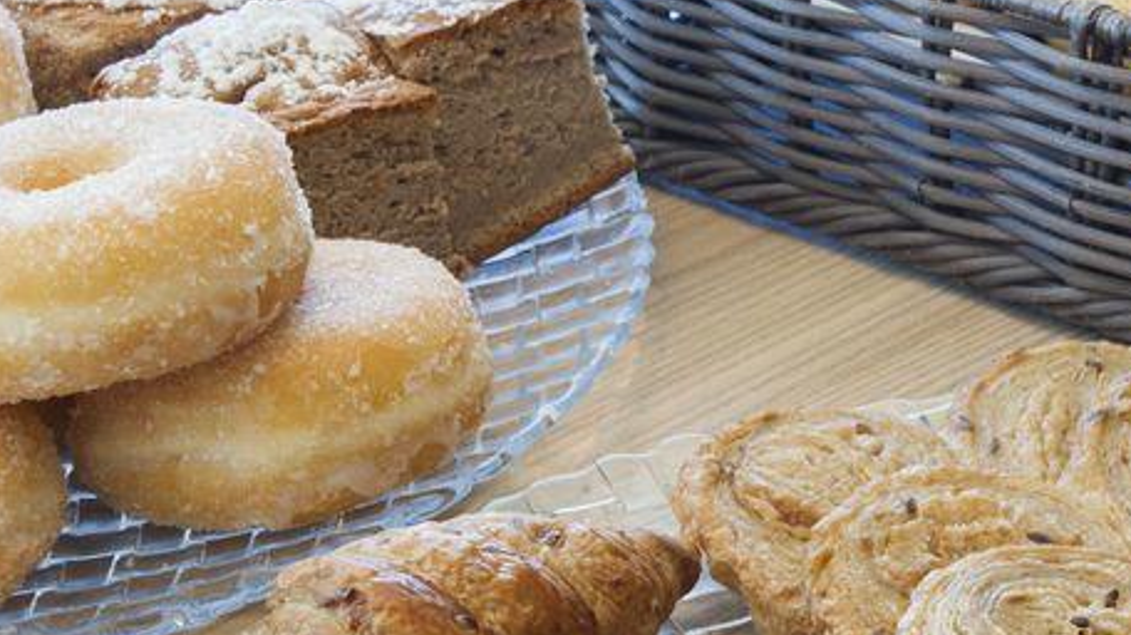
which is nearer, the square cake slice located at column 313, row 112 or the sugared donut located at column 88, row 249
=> the sugared donut
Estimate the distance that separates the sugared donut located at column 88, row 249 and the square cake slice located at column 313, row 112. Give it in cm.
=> about 12.7 cm
